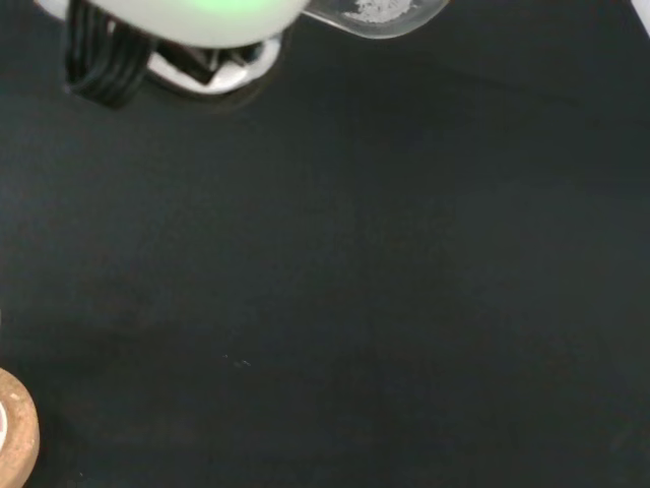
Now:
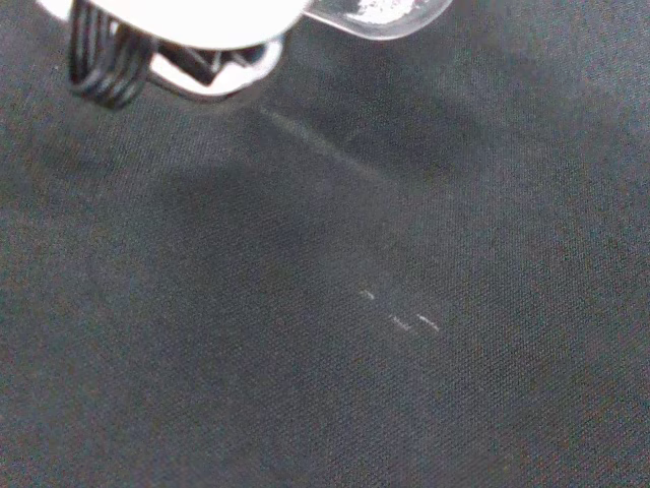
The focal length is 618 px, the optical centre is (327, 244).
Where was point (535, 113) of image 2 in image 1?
[289, 283]
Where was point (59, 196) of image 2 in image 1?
[125, 332]
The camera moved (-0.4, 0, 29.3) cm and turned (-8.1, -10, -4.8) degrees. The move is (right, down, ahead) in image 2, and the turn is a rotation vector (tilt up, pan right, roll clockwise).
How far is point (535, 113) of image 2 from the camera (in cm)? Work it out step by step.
Same point in image 1: (289, 283)
Lens distortion: small
Corrected for the turn = (289, 283) rotated by (8.1, 10, 4.8) degrees = (398, 197)
Shift in x = 398 - 535 = -137 px
Pixels from centre = 398 - 327 = 71 px
Depth = (focal length * move right - pixels from centre * move ahead) / shift = (618 * (-0.4) - 71 * 29.3) / (-137) = (-247.2 - 2080.3) / (-137) = -2327.5 / (-137) = 17.0 cm
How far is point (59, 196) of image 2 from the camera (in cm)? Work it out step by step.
Same point in image 1: (125, 332)
Lens distortion: small
Corrected for the turn = (125, 332) rotated by (8.1, 10, 4.8) degrees = (238, 230)
Shift in x = 238 - 59 = 179 px
Pixels from centre = 238 - 327 = -89 px
Depth = (focal length * move right - pixels from centre * move ahead) / shift = (618 * (-0.4) - (-89) * 29.3) / 179 = (-247.2 - (-2607.7)) / 179 = 2360.5 / 179 = 13.2 cm
